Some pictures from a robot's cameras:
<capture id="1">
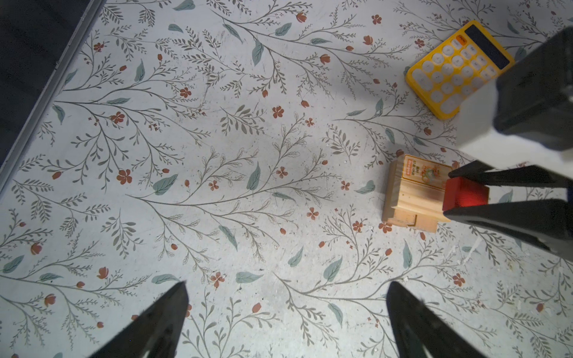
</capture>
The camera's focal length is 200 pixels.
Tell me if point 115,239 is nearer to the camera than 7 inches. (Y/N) N
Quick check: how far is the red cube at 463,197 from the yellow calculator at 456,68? 8.4 inches
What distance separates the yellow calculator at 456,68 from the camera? 11.3 inches
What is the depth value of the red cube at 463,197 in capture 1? 7.1 inches
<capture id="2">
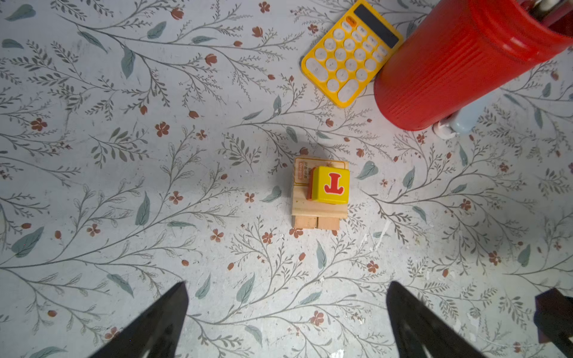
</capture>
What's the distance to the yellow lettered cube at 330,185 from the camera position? 7.1 inches
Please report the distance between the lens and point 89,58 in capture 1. 11.0 inches
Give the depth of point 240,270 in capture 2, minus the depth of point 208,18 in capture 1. -2.7 inches
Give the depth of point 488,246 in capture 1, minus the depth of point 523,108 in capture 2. -2.7 inches
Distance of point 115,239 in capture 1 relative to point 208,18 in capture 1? 12.2 inches
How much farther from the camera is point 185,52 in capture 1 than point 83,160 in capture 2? 2.4 inches
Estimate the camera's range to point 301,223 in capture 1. 9.9 inches
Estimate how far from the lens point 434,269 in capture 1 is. 9.7 inches
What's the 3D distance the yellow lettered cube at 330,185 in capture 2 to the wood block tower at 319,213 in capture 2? 1.6 inches
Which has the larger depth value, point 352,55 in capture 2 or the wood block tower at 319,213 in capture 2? point 352,55 in capture 2
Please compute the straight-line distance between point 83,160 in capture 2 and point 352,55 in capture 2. 13.8 inches
